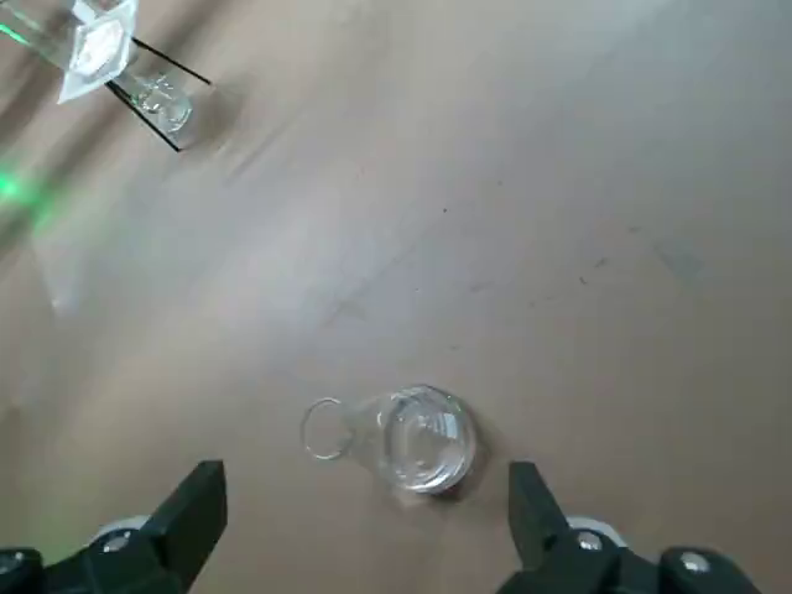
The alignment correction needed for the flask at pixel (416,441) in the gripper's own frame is 2.3 cm to the right and 9.2 cm down.
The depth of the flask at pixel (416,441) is 40.0 cm.
